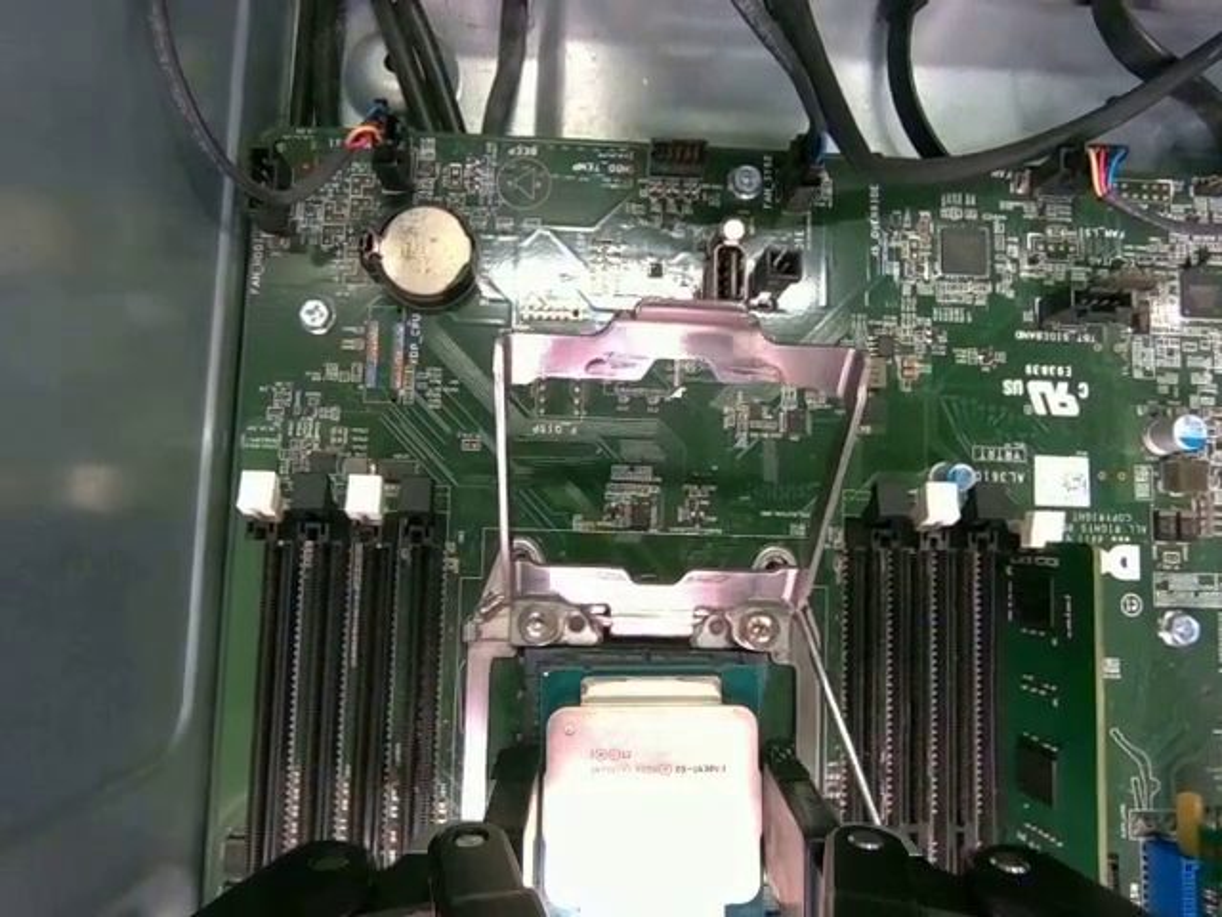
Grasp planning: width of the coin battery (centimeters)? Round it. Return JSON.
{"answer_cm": 2}
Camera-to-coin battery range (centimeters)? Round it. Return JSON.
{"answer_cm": 16}
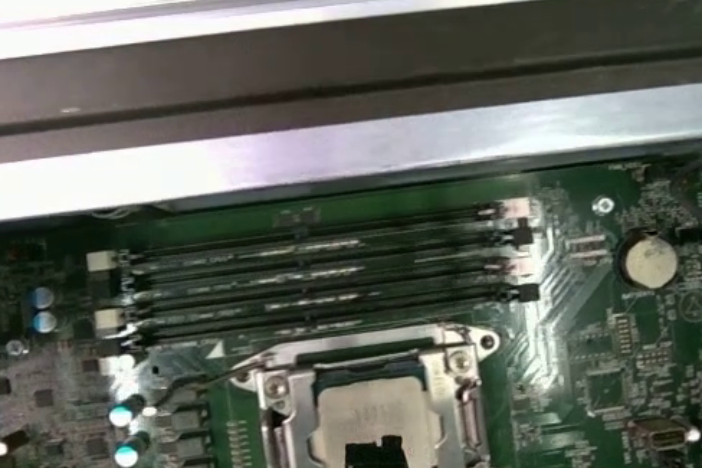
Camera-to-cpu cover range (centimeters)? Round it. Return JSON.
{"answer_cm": 21}
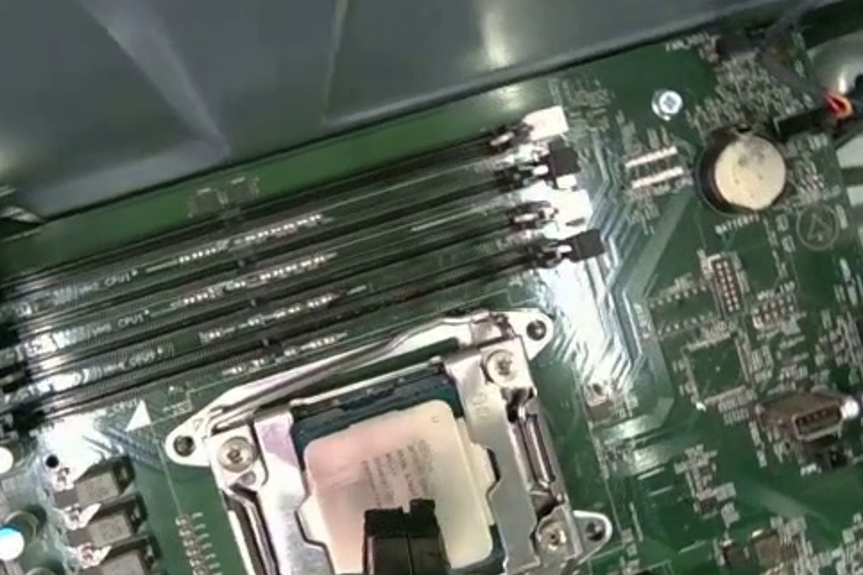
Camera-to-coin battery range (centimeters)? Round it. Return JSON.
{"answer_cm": 18}
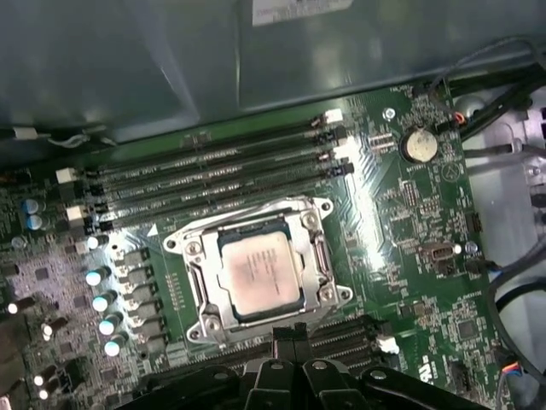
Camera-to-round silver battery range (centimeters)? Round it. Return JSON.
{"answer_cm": 21}
